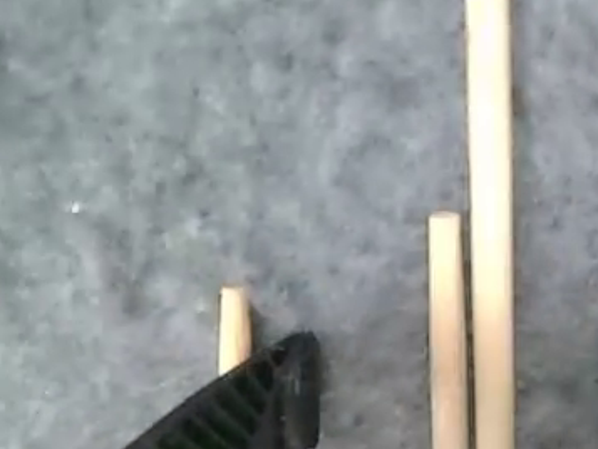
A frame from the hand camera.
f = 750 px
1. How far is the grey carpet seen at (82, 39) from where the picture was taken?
10.6 centimeters
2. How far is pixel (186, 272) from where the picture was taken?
11.5 centimeters
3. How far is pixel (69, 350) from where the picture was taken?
11.9 centimeters
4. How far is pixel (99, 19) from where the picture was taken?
10.5 centimeters
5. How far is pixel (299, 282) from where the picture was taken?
11.5 centimeters
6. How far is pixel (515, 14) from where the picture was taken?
10.3 centimeters
